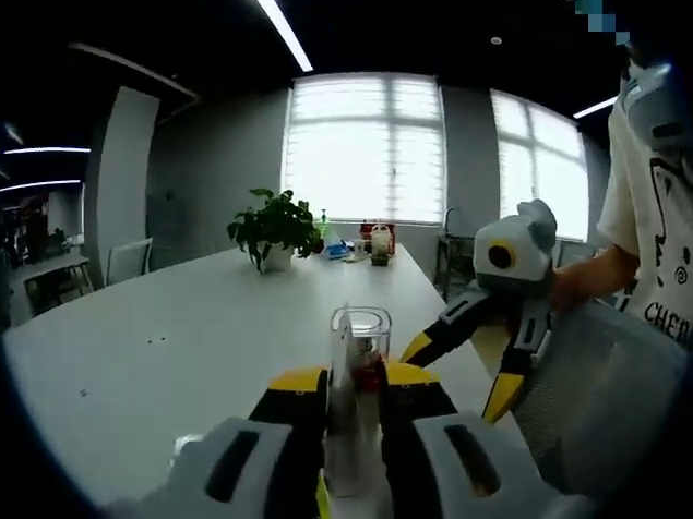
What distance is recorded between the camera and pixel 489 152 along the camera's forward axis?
204.1 cm

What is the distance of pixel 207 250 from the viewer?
253.5 cm

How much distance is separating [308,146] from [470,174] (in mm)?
1806

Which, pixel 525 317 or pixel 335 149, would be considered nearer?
pixel 525 317

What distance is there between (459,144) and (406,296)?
2229mm

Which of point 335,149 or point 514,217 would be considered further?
point 335,149

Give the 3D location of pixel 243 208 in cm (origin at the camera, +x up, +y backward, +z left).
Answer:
(57.6, -242.0, 117.3)

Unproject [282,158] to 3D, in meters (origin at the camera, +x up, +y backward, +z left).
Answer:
(1.105, -2.306, 0.711)

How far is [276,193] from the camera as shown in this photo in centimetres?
236.1

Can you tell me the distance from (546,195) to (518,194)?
50.0 centimetres

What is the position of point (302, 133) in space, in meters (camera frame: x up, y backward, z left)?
(1.414, -2.300, 0.497)

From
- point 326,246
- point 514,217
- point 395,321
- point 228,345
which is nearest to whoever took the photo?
point 514,217

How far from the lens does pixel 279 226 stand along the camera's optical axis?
0.827 m

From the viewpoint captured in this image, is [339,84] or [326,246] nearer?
[326,246]

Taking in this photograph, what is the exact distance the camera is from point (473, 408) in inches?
8.76

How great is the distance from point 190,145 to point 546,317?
3.548 m

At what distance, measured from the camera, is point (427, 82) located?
2017 mm

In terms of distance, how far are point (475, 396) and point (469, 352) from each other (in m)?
0.119

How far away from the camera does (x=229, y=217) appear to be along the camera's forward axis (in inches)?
96.35

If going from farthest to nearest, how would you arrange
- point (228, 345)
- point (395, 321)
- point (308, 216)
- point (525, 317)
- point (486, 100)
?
point (486, 100)
point (308, 216)
point (395, 321)
point (228, 345)
point (525, 317)

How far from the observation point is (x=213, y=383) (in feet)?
0.853

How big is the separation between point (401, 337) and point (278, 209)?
0.647 meters

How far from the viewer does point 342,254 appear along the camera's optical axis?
1.224 meters
